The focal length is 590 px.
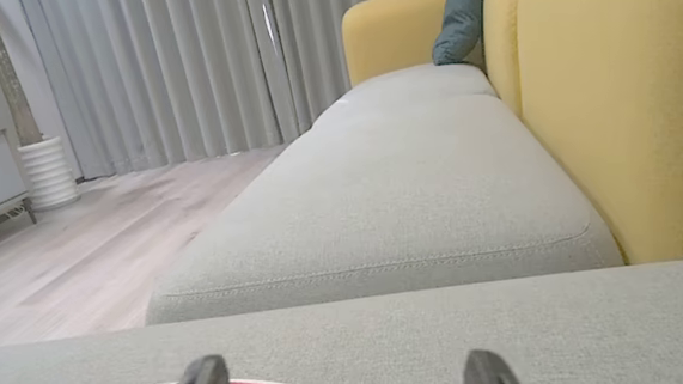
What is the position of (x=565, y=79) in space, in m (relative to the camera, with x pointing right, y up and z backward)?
(0.334, 0.163, -0.937)

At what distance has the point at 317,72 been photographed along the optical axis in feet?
12.771

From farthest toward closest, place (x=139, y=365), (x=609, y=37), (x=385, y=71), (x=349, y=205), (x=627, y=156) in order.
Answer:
1. (x=385, y=71)
2. (x=349, y=205)
3. (x=609, y=37)
4. (x=627, y=156)
5. (x=139, y=365)

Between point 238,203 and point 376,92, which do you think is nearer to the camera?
point 238,203

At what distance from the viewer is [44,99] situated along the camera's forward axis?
13.103 ft

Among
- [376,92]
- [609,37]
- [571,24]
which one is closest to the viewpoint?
[609,37]

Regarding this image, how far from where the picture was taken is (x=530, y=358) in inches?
12.13

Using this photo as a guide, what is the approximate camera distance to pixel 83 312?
1.670 meters

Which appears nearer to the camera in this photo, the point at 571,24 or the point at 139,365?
the point at 139,365

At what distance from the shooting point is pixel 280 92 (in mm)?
3941

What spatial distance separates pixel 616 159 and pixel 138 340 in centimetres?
53.0

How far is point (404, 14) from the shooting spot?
109.85 inches

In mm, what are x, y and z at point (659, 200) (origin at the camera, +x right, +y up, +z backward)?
(301, -8, -567)

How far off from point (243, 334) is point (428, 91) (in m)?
1.487

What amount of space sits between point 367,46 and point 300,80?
3.543 ft

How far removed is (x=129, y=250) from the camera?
220.3cm

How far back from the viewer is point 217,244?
75.6 cm

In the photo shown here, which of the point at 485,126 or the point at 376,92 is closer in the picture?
the point at 485,126

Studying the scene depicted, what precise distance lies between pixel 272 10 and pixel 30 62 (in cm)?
157.3

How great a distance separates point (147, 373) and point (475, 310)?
228mm

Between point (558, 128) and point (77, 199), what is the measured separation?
125.79 inches

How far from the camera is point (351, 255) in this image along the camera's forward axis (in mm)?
653

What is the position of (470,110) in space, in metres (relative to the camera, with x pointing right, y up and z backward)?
(0.275, 0.167, -1.327)
